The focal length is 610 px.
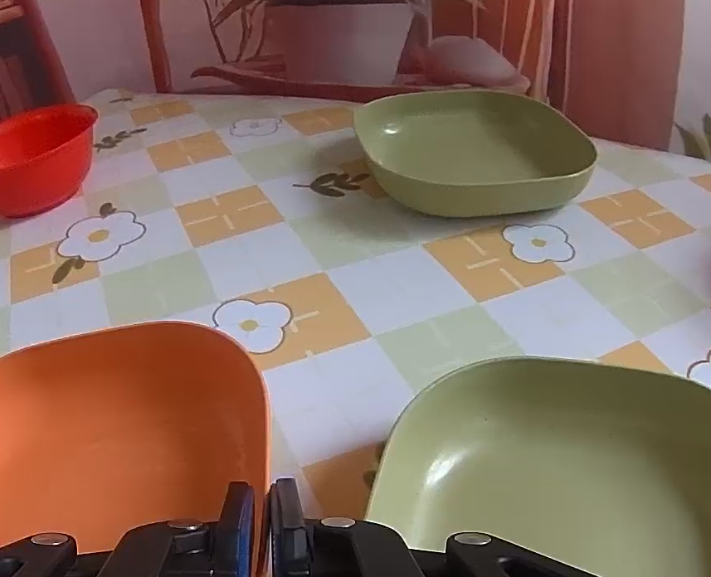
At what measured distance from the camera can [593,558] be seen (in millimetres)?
185

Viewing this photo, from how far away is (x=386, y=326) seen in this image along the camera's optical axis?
11.28 inches

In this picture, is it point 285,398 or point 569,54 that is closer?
point 285,398

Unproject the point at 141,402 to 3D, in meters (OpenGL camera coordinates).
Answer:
(-0.072, -0.038, -0.198)

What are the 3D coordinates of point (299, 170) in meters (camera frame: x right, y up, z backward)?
(-0.036, 0.080, -0.416)

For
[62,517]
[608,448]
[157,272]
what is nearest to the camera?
[62,517]

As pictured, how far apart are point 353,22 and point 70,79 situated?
1.095 feet

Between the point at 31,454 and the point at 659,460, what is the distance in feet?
0.756

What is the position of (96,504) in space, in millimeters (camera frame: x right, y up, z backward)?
(-82, -69, -179)

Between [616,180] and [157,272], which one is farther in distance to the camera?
[616,180]

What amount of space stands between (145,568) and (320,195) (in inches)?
12.79

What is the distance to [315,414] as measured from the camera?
24.6 centimetres

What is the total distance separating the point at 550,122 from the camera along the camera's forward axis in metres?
0.406

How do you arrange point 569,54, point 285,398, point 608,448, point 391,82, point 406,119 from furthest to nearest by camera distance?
point 391,82, point 569,54, point 406,119, point 285,398, point 608,448

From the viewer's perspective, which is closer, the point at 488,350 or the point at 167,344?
the point at 167,344

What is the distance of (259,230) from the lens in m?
0.356

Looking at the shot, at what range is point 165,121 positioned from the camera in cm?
51.1

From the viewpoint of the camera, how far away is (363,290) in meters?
0.309

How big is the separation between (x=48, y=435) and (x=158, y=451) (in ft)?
0.152

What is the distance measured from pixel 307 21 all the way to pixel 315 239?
32.8 cm

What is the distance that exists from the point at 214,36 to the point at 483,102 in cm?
30.9

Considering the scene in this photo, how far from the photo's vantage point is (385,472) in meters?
0.189

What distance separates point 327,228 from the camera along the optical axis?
35.6cm
